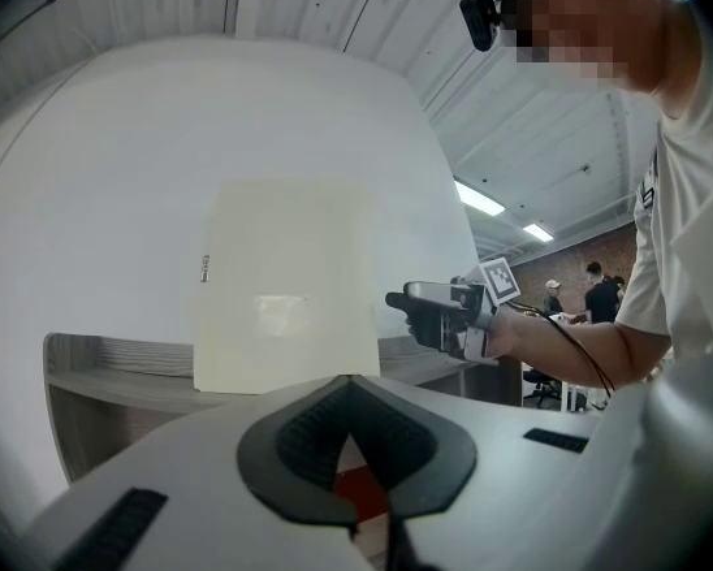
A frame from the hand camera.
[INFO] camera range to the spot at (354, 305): 26.8 centimetres
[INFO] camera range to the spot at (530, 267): 427.3 centimetres
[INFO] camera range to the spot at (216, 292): 22.1 centimetres
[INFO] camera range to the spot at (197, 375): 19.3 centimetres
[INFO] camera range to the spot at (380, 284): 43.8 centimetres
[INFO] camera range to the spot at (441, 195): 62.3 centimetres
